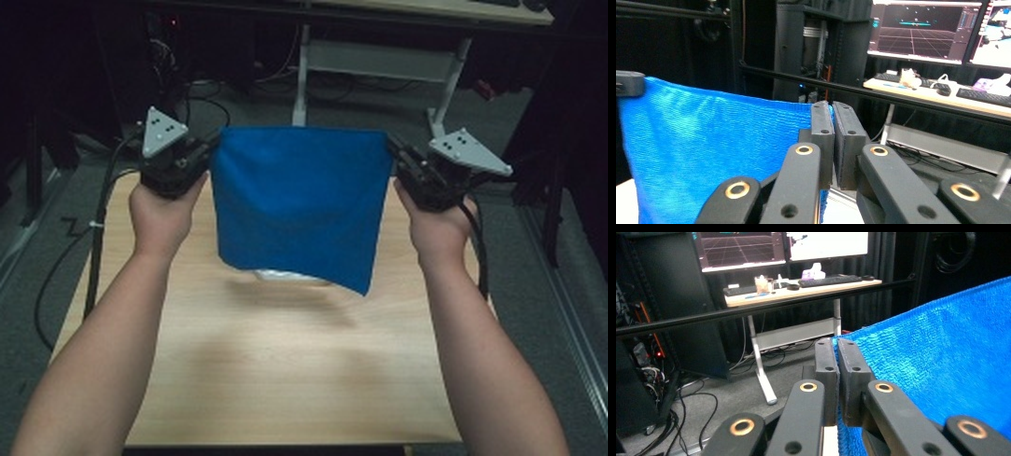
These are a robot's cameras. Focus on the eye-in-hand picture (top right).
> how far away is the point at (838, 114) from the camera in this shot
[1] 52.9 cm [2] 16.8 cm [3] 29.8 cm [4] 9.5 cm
4
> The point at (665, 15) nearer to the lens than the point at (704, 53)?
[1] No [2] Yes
2
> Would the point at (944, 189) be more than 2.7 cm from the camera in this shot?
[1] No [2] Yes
2
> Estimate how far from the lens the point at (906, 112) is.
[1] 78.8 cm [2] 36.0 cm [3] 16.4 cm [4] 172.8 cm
4
